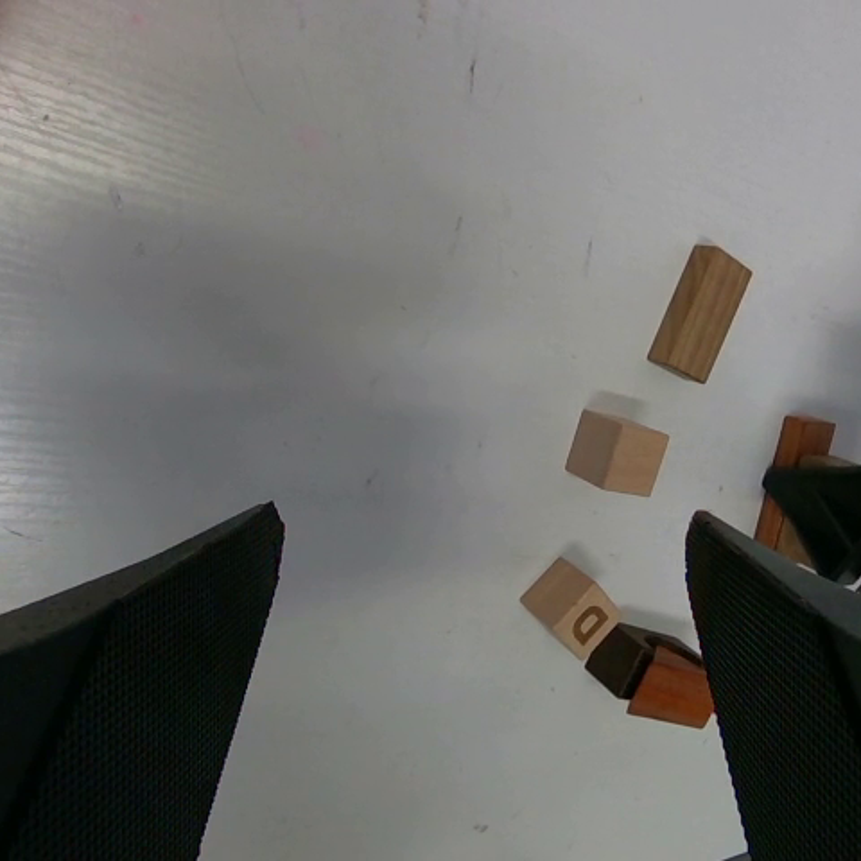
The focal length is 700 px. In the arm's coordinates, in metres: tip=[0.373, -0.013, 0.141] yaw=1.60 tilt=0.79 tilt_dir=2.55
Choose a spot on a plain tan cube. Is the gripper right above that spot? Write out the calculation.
Plain tan cube: pixel (614, 452)
Going straight down, the gripper lands at: (313, 399)
Gap right in the image ≈ 0.122 m
Gap up in the image ≈ -0.032 m
Image right, in the arm's axes = (cos(yaw), sin(yaw)) = (cos(1.60), sin(1.60)) = (-0.029, 1.000)
Image up, in the arm's axes = (-sin(yaw), cos(yaw)) = (-1.000, -0.029)
Move = gap right × image right + gap up × image up = 0.122 × (-0.029, 1.000) + (-0.032) × (-1.000, -0.029) = (0.028, 0.123) m
New position = tip + move = (0.373, -0.013) + (0.028, 0.123) = (0.401, 0.110) m
Length of the move = √(0.028² + 0.123²) = 0.126 m
Lined up (within 0.02 m)? 0.126 ≥ 0.02, so no
